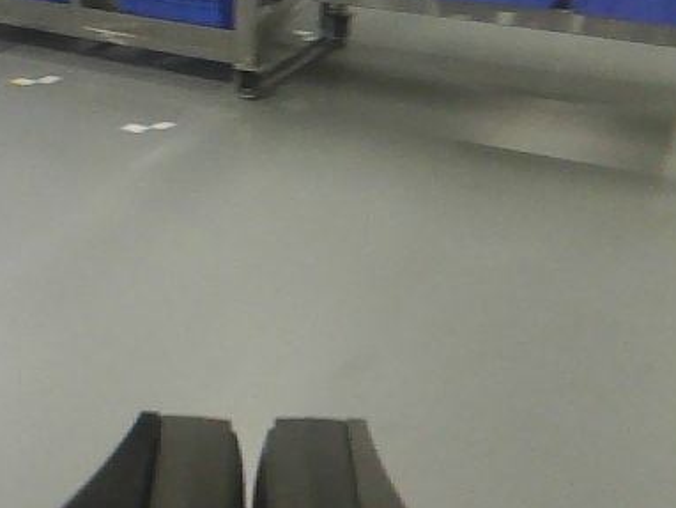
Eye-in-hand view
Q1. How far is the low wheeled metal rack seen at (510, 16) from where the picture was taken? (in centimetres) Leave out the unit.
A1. 230

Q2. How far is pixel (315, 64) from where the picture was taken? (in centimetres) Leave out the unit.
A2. 304

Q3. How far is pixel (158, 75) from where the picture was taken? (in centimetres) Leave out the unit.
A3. 289

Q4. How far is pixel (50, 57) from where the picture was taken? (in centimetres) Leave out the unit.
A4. 298

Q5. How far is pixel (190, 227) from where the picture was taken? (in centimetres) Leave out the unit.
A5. 202

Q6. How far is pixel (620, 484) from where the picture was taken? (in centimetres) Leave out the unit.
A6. 141

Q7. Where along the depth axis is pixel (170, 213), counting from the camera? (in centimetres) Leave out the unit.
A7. 207

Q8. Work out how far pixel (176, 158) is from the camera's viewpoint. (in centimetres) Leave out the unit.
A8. 235

